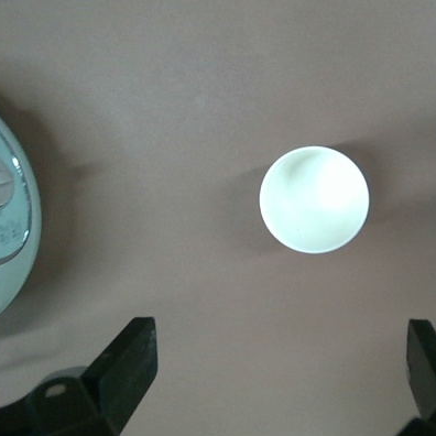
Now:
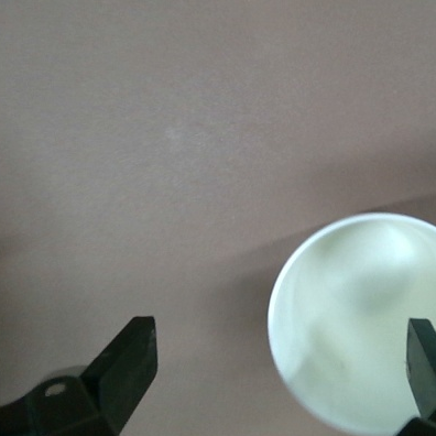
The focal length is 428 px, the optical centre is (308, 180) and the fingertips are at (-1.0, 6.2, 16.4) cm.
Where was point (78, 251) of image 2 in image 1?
[140, 171]
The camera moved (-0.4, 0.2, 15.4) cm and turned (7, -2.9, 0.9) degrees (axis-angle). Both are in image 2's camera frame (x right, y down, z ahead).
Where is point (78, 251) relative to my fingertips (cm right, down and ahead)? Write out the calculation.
Match in image 1: (140, 171)
Lens distortion: small
Without the rotation = (140, 171) rotated by (-7, 2.9, -0.9) degrees = (164, 226)
Parallax in x = 164 - 78 = 86 px
Pixels from centre = 164 - 308 = -144 px
Depth = (focal length · move right - pixels from centre · move ahead) / parallax = (428 · (-0.4) - (-144) · 15.4) / 86 = (-171.2 - (-2217.6)) / 86 = 2046.4 / 86 = 23.8 cm
Right of the camera = (x - centre x) · depth / focal length = (78 - 308) · 23.8 / 428 = -12.8 cm
Down from the camera = (y - centre y) · depth / focal length = (251 - 180) · 23.8 / 428 = 3.9 cm
From the fingertips = (right, down, depth) - fingertips = (-12.8, 3.9, 23.8) - (-1.0, 6.2, 16.4) = (-11.8, -2.3, 7.4) cm
Between the fingers? no
